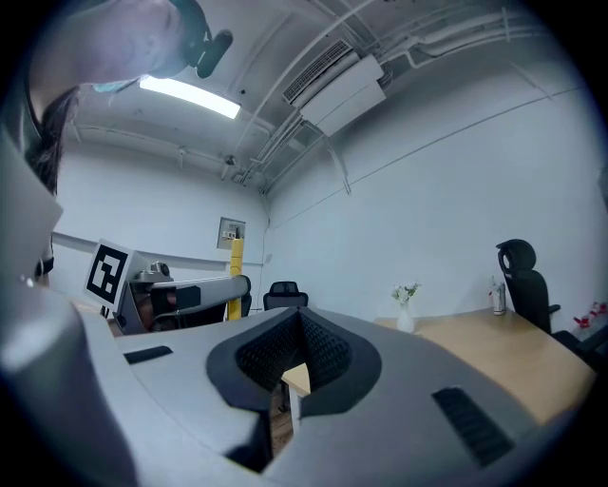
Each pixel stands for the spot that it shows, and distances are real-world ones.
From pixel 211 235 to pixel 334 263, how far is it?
198.6 centimetres

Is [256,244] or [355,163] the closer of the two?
[355,163]

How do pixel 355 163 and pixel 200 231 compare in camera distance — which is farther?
pixel 200 231

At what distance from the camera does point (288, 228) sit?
2328 mm

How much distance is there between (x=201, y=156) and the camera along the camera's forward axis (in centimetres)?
192.2

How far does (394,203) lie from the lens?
1.15 metres

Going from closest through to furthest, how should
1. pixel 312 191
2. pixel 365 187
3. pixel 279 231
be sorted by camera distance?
1. pixel 365 187
2. pixel 312 191
3. pixel 279 231

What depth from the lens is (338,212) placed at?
5.320 feet

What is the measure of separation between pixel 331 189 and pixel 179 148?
7.683ft

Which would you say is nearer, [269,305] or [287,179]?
[269,305]

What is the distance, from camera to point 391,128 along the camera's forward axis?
118.8 cm

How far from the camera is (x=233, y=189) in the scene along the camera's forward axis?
2.60 metres

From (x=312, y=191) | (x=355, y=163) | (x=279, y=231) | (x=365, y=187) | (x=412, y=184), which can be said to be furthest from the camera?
(x=279, y=231)

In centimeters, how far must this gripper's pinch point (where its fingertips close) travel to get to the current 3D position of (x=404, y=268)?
125.8

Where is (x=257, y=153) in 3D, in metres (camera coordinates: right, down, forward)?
(-0.793, -1.571, 2.366)

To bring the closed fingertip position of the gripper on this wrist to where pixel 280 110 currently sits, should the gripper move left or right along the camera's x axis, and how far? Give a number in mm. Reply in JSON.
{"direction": "left", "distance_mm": 289}

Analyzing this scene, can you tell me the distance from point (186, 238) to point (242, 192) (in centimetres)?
138.4

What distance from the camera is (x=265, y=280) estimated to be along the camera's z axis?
8.227 ft

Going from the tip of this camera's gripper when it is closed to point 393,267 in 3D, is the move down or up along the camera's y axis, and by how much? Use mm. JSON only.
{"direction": "down", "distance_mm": 195}

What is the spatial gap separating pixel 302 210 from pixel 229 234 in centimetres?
134.5

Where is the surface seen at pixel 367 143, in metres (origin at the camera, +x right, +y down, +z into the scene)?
(0.785, -1.130, 1.425)

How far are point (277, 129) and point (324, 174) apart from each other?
0.94 meters

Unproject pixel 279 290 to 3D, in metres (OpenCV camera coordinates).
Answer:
(-0.248, 0.610, 1.615)

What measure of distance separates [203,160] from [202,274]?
6.630 feet

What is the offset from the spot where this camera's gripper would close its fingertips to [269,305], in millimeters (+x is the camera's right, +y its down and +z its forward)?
(-359, 727, 1445)

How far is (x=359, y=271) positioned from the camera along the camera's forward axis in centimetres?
132.1

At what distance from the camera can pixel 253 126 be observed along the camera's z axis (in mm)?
1718
